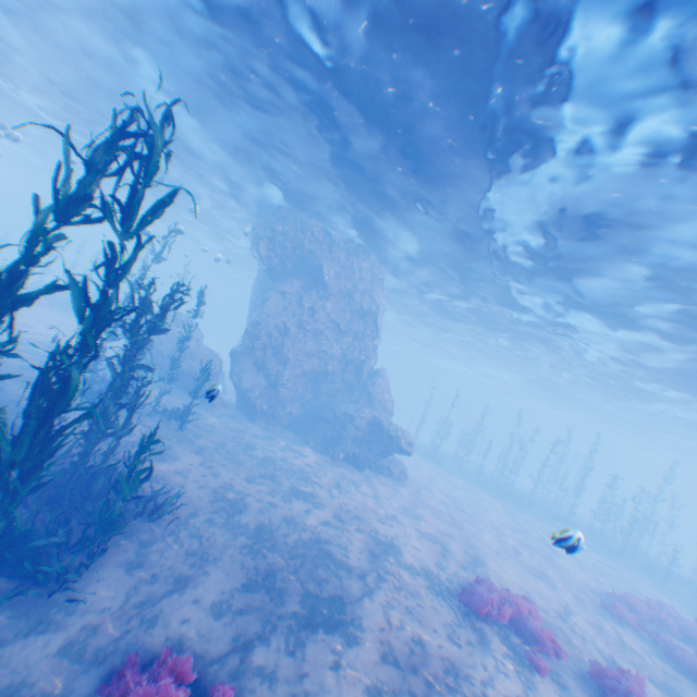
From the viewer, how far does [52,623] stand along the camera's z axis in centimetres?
579

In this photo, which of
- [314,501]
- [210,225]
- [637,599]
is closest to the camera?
[314,501]

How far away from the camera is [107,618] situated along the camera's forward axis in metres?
6.11

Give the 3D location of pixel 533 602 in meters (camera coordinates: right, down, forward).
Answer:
(5.72, 7.88, 10.80)

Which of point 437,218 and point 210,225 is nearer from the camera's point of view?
point 437,218

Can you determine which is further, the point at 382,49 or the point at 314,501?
the point at 314,501

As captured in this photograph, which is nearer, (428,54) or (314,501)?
(428,54)

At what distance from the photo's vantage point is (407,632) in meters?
7.61

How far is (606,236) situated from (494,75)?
733 cm

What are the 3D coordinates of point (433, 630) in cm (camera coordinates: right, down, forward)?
(197, 648, 802)

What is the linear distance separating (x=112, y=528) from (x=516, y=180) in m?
14.6

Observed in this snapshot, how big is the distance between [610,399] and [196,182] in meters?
42.0

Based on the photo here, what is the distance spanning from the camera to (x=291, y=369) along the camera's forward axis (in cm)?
2036

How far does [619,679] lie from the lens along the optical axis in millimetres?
8383

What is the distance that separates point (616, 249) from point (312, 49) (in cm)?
1234

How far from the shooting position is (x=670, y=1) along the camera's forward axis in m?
6.04

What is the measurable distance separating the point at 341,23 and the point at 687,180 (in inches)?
386

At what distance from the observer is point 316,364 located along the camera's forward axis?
21734mm

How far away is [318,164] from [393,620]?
54.5ft

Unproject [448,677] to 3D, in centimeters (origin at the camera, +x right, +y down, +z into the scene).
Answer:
(193, 637, 674)

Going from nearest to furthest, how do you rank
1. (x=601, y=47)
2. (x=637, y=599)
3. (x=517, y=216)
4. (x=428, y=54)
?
(x=601, y=47) < (x=428, y=54) < (x=517, y=216) < (x=637, y=599)

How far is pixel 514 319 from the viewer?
80.2ft

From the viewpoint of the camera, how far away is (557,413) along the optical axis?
60.6 meters
